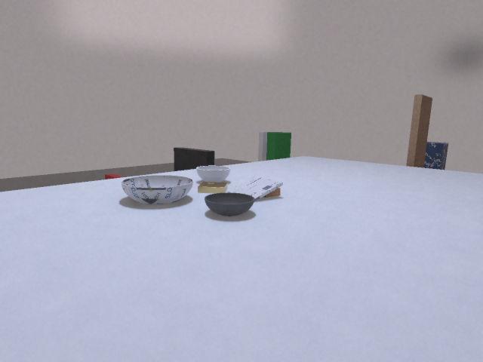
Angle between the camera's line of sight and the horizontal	10 deg
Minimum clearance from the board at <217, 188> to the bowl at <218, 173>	0.04 m
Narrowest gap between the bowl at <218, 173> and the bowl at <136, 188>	0.13 m
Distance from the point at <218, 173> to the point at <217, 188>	0.12 m
